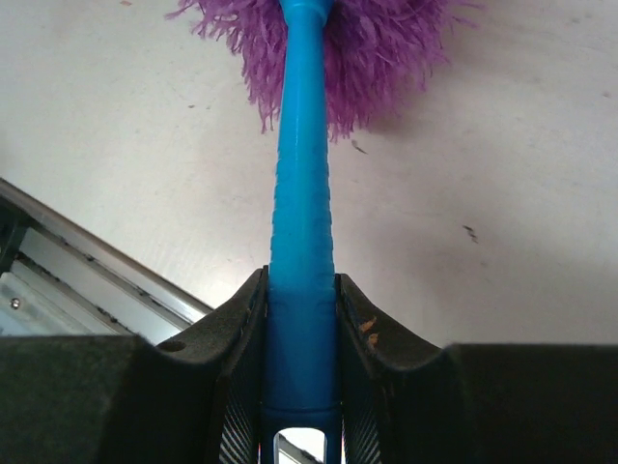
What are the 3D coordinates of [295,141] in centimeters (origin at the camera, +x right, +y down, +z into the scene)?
(-0.4, -3.2, 13.1)

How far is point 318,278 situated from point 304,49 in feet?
0.285

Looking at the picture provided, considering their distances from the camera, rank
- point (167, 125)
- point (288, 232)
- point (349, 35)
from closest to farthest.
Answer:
point (288, 232)
point (349, 35)
point (167, 125)

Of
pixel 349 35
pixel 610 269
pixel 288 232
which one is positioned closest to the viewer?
pixel 288 232

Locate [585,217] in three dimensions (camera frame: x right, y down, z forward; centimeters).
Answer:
(14.2, -0.9, 19.4)

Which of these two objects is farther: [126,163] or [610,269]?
[126,163]

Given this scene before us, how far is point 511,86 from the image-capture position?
211mm

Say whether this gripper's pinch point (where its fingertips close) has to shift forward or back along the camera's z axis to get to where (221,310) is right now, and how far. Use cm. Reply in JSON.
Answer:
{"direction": "back", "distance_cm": 4.8}

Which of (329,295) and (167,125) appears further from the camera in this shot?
(167,125)

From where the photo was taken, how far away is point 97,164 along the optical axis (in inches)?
11.79

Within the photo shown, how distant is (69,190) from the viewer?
0.306 metres

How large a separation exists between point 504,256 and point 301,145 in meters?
0.137

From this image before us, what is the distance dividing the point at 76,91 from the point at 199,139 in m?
0.132

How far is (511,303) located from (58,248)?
326mm

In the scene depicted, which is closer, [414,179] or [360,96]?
[360,96]

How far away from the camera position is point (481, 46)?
218 millimetres

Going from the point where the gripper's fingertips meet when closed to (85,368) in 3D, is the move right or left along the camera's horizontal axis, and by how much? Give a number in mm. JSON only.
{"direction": "left", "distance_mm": 18}

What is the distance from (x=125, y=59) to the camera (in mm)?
300

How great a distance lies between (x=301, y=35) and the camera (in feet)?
0.472

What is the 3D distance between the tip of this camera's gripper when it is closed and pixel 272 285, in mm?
35

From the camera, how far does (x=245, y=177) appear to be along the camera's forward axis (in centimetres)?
25.7

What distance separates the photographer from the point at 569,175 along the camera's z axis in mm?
198

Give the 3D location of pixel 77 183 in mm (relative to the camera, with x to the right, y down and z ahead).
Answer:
(-185, -42, 304)

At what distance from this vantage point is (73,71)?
1.037 ft

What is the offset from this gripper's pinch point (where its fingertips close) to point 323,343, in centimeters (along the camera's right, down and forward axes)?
(0.6, 1.2, -4.3)

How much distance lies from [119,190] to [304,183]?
21.8cm

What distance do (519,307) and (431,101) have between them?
12.5 centimetres
